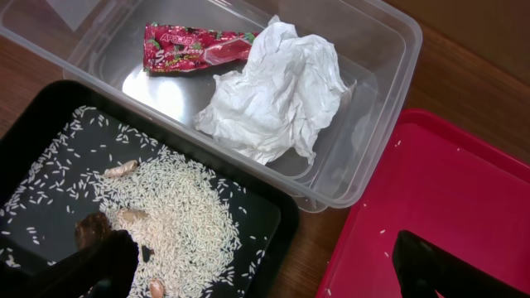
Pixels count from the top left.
EE-frame delta to the red wrapper at (183, 49) (centimetres; count left and up and forward as positive):
[+9, +4, +25]
fingertips to the black tray at (269, 220) (centimetres):
20
the red tray at (448, 191) L/R of the gripper:
right
forward fingertip travel left to the red tray at (448, 191) (centimetres):
20
the white tissue at (267, 112) approach depth from the jaw tips (centimetres):
18
